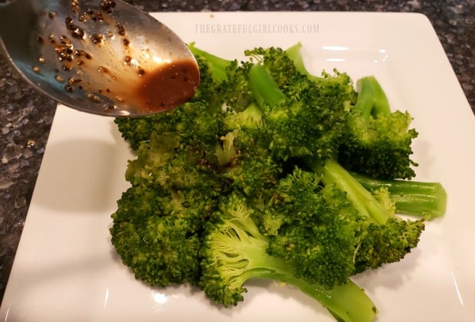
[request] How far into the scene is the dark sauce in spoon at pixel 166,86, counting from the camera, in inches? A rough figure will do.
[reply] Roughly 11 inches
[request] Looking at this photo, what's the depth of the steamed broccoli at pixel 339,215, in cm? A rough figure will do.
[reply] Roughly 27 centimetres
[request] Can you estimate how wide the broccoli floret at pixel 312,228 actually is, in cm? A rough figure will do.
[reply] Roughly 5 centimetres
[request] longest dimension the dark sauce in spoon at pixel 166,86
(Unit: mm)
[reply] Roughly 34 millimetres
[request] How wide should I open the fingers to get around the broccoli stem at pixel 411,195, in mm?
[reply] Roughly 16 millimetres
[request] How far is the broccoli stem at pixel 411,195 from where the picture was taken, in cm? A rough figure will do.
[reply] Roughly 30 centimetres
